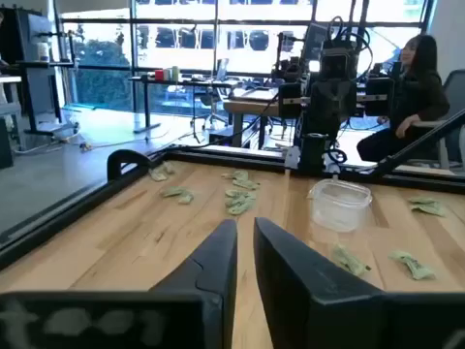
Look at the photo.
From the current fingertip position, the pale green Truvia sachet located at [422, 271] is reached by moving twenty-five centimetres to the right, nineteen centimetres down and twenty-four centimetres forward.
